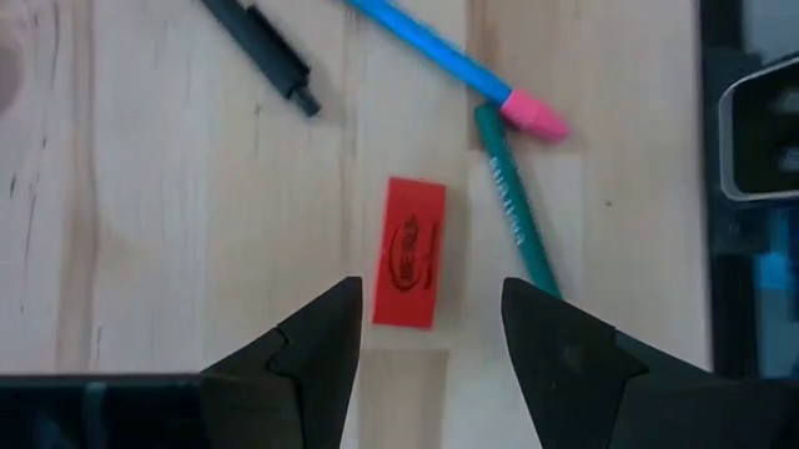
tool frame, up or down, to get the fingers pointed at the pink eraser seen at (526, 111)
up
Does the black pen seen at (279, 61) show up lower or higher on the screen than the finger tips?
Higher.
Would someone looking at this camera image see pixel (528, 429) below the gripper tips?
Yep.
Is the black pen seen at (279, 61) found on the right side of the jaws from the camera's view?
Nope.
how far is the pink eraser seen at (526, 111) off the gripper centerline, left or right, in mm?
right 33
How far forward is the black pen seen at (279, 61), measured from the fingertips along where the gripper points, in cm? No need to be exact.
5
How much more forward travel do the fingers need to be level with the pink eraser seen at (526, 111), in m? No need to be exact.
0.05
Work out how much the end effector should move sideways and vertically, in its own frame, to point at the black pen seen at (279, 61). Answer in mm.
left 51, up 62
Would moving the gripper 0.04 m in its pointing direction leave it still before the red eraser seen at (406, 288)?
Nope.
